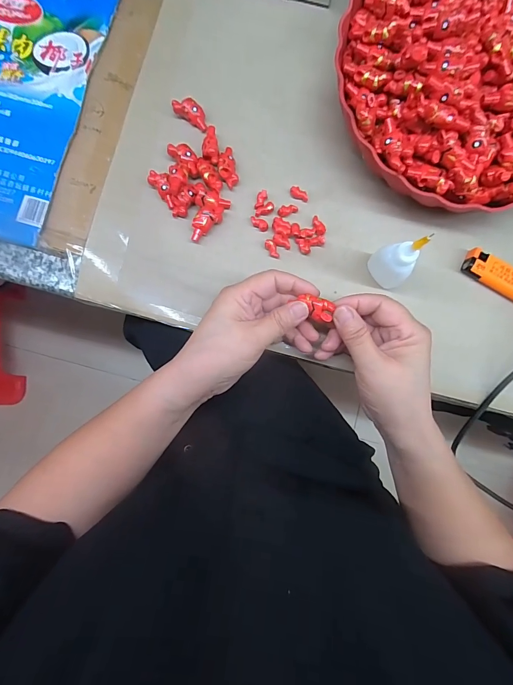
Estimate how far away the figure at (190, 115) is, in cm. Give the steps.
Edges: (171, 103), (207, 126)
Actual size ≈ 4.0 cm
Size in the image = √((207 - 171)² + (126 - 103)²) = 43 px
Focal length ≈ 340 px
Distance from the camera = focal length · actual size / size in the image = 340 · 4.0 / 43 = 31.6 cm
